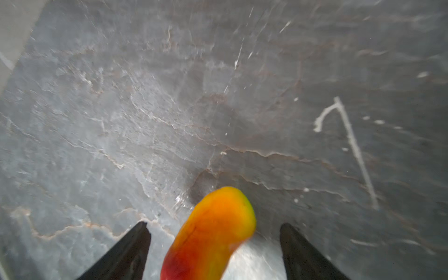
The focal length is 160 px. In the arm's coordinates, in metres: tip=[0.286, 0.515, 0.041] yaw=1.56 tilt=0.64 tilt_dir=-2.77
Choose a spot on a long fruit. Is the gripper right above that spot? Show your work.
Long fruit: at (209, 243)
Where the gripper would land: (220, 229)
Gap right in the picture ≈ -0.002 m
Gap up in the picture ≈ -0.001 m
Picture right, in the arm's axes = (cos(yaw), sin(yaw)) = (cos(1.56), sin(1.56)) = (0.011, 1.000)
Picture up, in the arm's axes = (-sin(yaw), cos(yaw)) = (-1.000, 0.011)
Move = gap right × picture right + gap up × picture up = -0.002 × (0.011, 1.000) + (-0.001) × (-1.000, 0.011) = (0.001, -0.002) m
Target = tip + move = (0.286, 0.515) + (0.001, -0.002) = (0.287, 0.513) m
Length of the move = √(0.001² + (-0.002)²) = 0.002 m
Lined up (within 0.02 m)? 0.002 < 0.02, so yes
